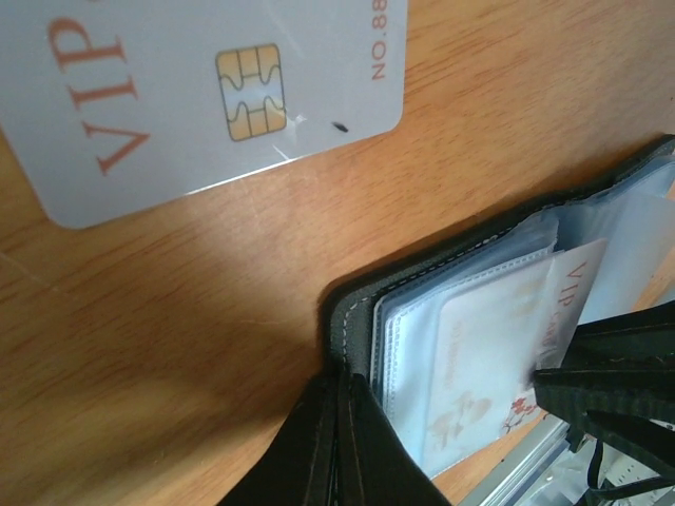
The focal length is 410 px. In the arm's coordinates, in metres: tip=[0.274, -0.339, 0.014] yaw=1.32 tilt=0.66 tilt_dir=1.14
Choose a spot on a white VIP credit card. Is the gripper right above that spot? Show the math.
White VIP credit card: pixel (139, 104)
Going straight down, the gripper lands at: (328, 386)
Gap right in the image ~ -0.027 m
Gap up in the image ~ 0.068 m
Image right, in the arm's axes = (cos(yaw), sin(yaw)) = (cos(1.32), sin(1.32)) = (0.248, 0.969)
Image up, in the arm's axes = (-sin(yaw), cos(yaw)) = (-0.969, 0.248)
Move = gap right * image right + gap up * image up = -0.027 * (0.248, 0.969) + 0.068 * (-0.969, 0.248) = (-0.073, -0.009) m
Goal = tip + move = (0.274, -0.339) + (-0.073, -0.009) = (0.201, -0.348) m
Distance to move = sqrt((-0.073)**2 + (-0.009)**2) = 0.074 m
Lined up (within 0.02 m)? 0.074 >= 0.02, so no
